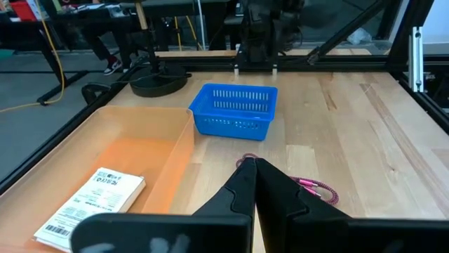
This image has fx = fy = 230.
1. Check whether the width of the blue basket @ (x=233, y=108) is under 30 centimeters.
Yes.
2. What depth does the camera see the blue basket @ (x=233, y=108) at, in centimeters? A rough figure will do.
The camera sees the blue basket @ (x=233, y=108) at a depth of 50 centimeters.
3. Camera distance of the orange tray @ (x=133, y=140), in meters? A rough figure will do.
The range from the camera to the orange tray @ (x=133, y=140) is 0.44 meters.
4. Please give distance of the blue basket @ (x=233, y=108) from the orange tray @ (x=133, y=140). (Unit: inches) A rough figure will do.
The distance from the blue basket @ (x=233, y=108) to the orange tray @ (x=133, y=140) is 8 inches.
